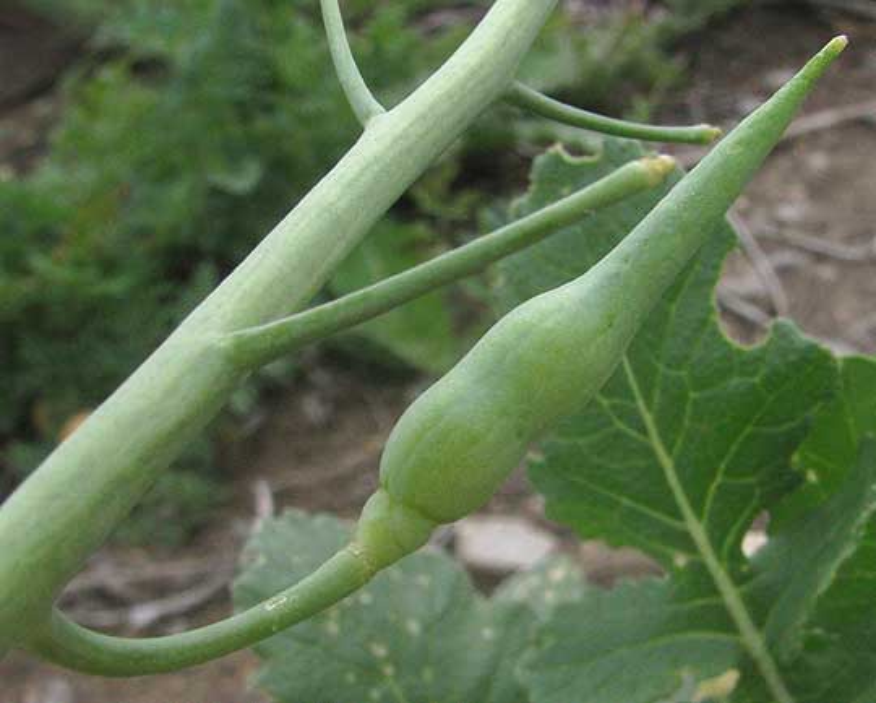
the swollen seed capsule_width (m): 0.007
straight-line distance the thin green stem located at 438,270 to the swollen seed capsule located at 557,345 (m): 0.009
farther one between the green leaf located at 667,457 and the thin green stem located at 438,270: green leaf
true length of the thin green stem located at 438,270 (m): 0.031
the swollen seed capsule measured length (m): 0.046
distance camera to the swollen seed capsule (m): 0.133
